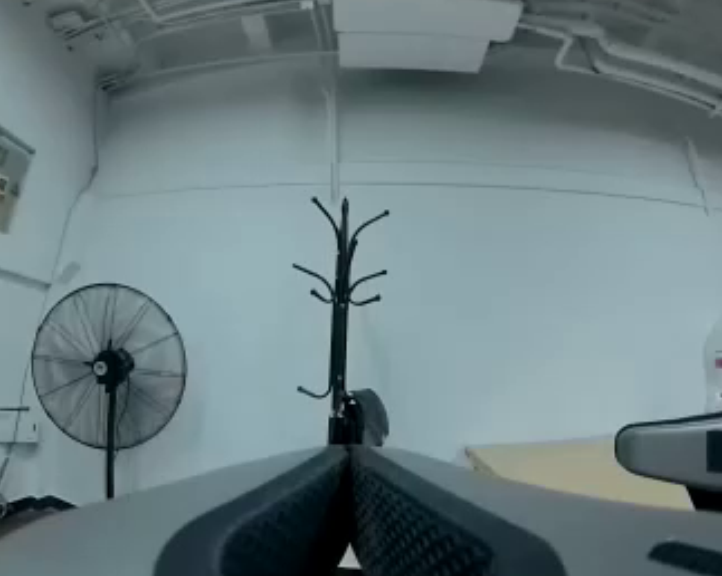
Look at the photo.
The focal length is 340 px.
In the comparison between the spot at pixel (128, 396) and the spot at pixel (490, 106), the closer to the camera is the spot at pixel (128, 396).
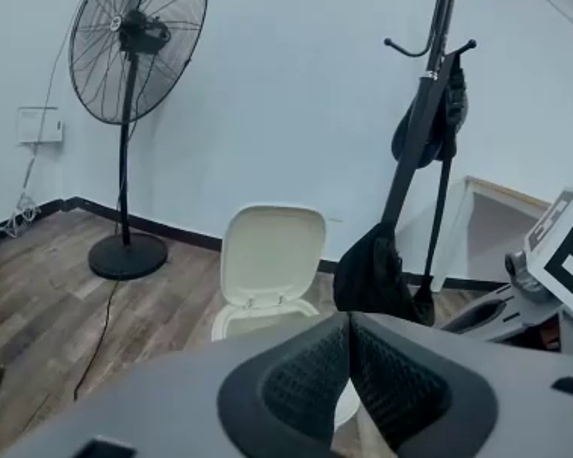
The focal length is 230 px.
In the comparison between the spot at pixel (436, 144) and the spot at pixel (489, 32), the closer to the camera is the spot at pixel (436, 144).
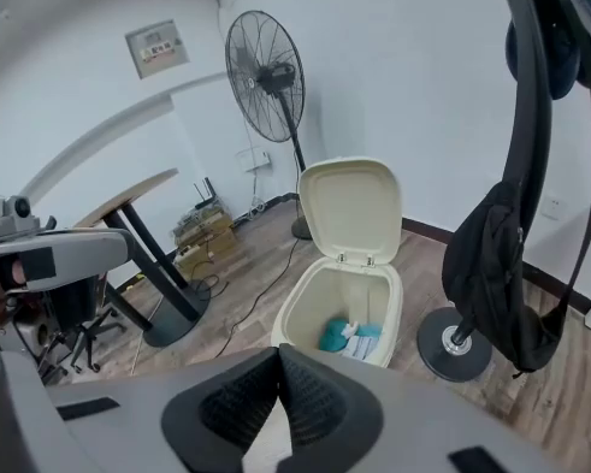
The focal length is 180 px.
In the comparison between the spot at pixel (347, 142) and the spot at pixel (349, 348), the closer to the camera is the spot at pixel (349, 348).
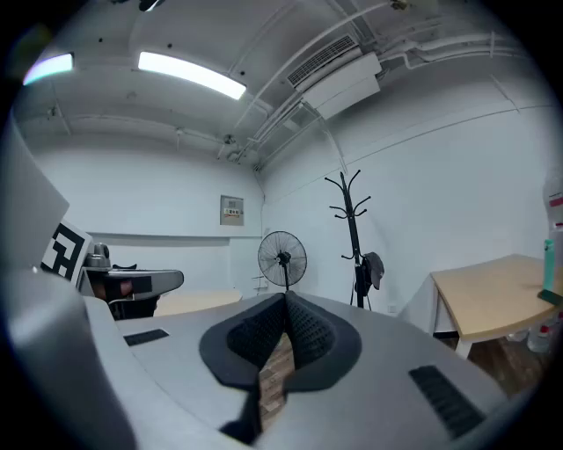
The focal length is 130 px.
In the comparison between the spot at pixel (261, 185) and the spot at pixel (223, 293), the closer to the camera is the spot at pixel (223, 293).
